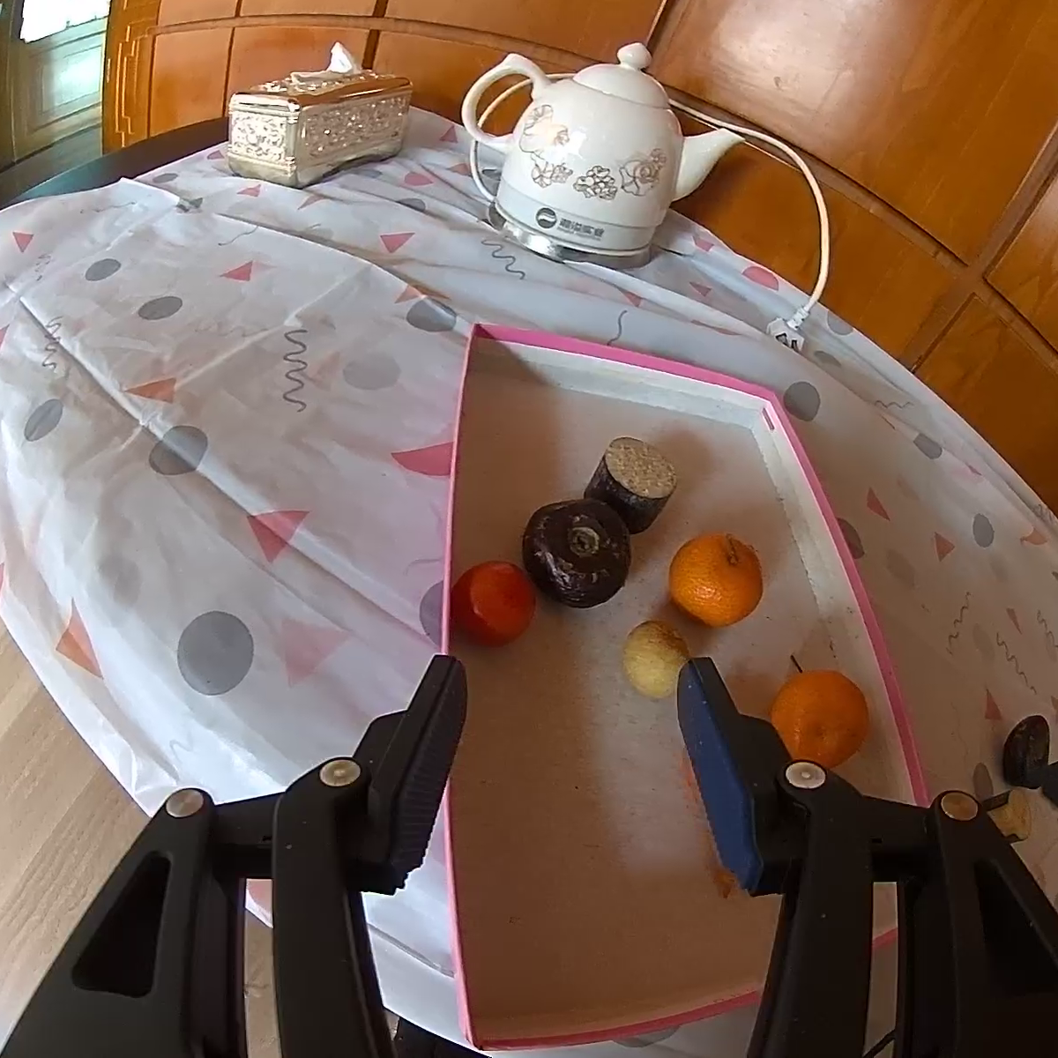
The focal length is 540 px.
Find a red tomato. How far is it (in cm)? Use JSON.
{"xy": [493, 602], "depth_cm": 17.4}
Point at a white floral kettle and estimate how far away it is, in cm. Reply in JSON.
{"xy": [588, 164], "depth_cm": 34.1}
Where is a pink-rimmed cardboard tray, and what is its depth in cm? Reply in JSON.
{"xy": [783, 497], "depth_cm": 29.0}
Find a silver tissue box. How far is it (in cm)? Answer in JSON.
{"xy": [319, 129], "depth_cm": 35.5}
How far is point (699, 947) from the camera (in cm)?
14.0
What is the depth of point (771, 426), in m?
0.305
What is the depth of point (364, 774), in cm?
7.4
